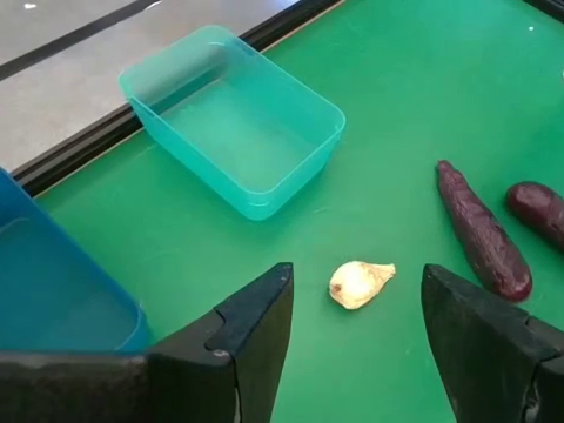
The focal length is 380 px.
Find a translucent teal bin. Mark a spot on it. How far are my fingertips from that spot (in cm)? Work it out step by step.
Where the fingertips would meet: pixel (351, 281), depth: about 11.0 cm
Translucent teal bin: pixel (237, 119), depth: about 41.0 cm
Ahead = object depth - fingertip depth = 41.0 - 11.0 = 30.0 cm
Right of the fingertips: about -9.4 cm
Down from the fingertips: about -12.2 cm
Straight-line distance = sqrt(ahead^2 + right^2 + down^2) = sqrt(30.0^2 + (-9.4)^2 + (-12.2)^2) = 33.7 cm
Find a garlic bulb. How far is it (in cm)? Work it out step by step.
Pixel: (361, 277)
Edge pixels: (337, 301), (374, 264)
Size in the image = sqrt((374 - 337)^2 + (301 - 264)^2) = 52 px
Real size: about 4.6 cm
Depth = focal length * real size / size in the image = 380 * 4.6 / 52 = 33.6 cm
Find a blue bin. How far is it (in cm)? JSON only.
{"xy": [28, 299], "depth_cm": 29.3}
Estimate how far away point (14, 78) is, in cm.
133.6
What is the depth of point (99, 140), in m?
0.36
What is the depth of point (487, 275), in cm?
35.1
